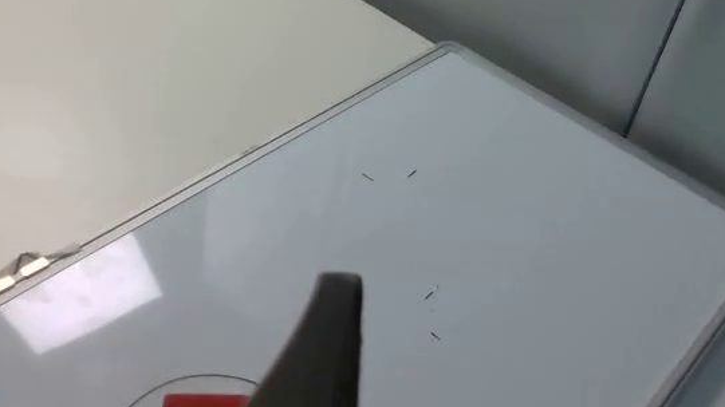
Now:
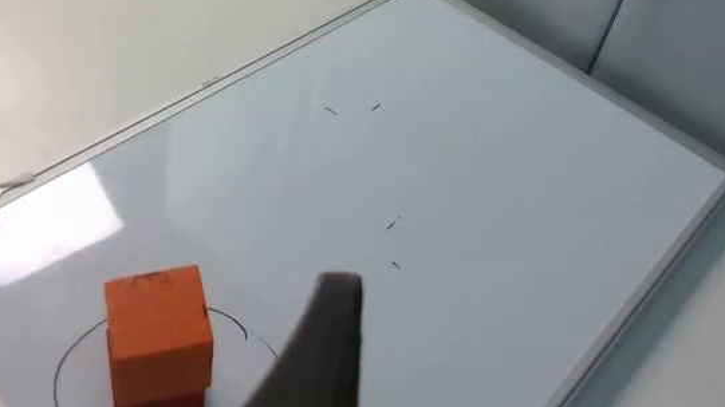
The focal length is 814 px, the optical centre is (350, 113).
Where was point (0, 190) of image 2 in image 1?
[48, 261]
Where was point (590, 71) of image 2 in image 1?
[627, 134]
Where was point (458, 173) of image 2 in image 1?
[496, 239]
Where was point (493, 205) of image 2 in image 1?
[532, 272]
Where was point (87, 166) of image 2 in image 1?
[130, 236]
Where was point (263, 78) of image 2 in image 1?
[300, 145]
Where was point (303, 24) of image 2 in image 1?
[339, 91]
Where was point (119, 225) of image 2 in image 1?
[158, 293]
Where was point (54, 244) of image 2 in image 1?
[97, 314]
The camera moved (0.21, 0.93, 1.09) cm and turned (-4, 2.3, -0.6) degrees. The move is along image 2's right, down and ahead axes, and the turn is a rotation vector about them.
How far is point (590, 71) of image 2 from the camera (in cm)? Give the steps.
Match in image 1: (627, 134)
Lens distortion: small
Corrected for the turn = (627, 134) rotated by (4, -2.3, 0.6) degrees = (591, 80)
Shift in y = 80 - 71 = 9 px, too small to triangulate
Depth by eye ≈ 84.6 cm
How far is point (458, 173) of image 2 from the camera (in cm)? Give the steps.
Match in image 1: (496, 239)
Lens distortion: small
Corrected for the turn = (496, 239) rotated by (4, -2.3, 0.6) degrees = (460, 182)
Shift in y = 182 - 173 = 9 px, too small to triangulate
Depth by eye ≈ 69.0 cm
